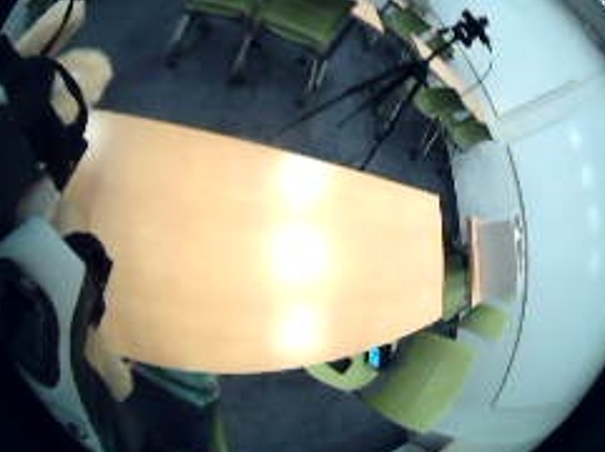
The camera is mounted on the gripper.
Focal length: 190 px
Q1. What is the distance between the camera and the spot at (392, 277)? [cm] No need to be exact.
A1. 48

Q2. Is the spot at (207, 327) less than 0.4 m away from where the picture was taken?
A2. yes

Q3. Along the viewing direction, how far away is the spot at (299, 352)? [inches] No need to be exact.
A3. 14

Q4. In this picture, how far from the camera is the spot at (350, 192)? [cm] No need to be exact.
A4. 45

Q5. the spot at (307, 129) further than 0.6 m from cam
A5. yes

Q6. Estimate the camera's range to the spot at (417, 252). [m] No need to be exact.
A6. 0.53

